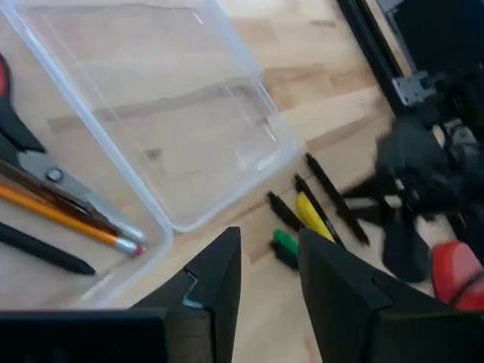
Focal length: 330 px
To back off from the pen at pixel (2, 231), should the gripper head left or right in the camera's view?
right
When laying out callouts, which side of the pencil at pixel (25, 202), left or right, is nearer the gripper?
right
